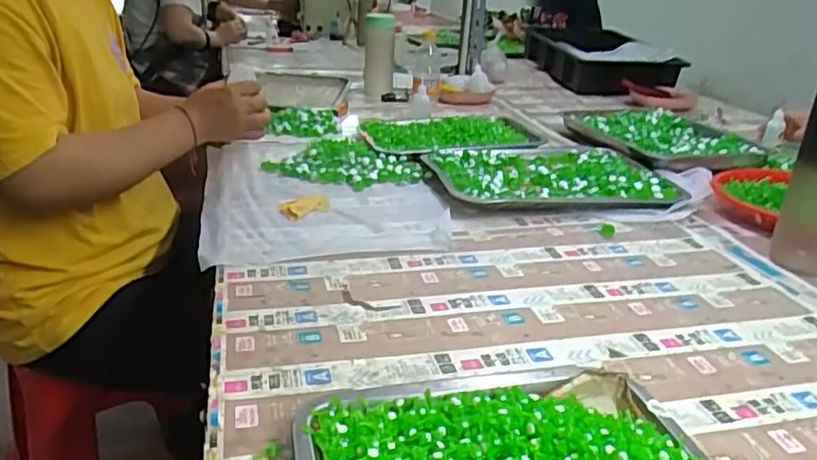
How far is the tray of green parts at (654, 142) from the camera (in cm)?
118.4
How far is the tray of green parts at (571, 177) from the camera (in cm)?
99.2
